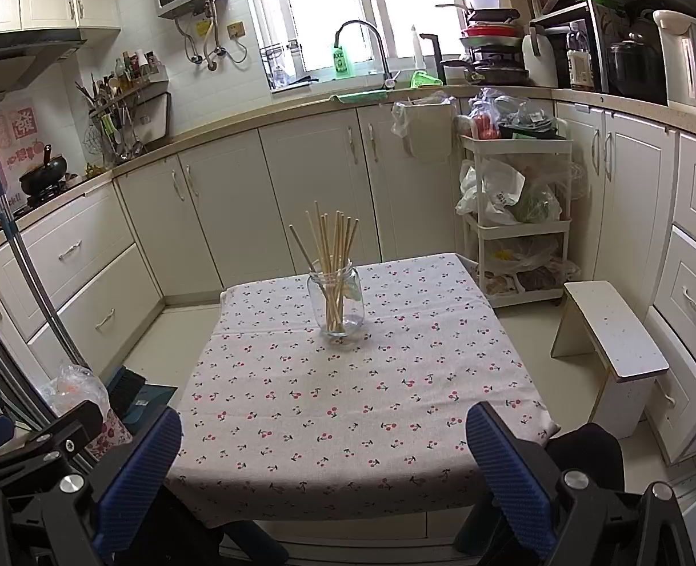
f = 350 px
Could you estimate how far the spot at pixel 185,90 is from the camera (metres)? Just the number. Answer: 1.60
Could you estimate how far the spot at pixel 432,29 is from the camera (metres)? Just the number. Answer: 1.46
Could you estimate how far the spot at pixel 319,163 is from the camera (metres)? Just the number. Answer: 1.27
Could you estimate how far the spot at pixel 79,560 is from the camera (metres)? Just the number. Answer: 0.04
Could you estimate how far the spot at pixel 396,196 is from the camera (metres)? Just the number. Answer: 1.31
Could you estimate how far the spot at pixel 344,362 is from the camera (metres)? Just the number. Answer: 0.52
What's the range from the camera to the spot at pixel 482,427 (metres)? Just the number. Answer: 0.10
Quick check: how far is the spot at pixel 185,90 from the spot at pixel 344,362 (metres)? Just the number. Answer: 1.84
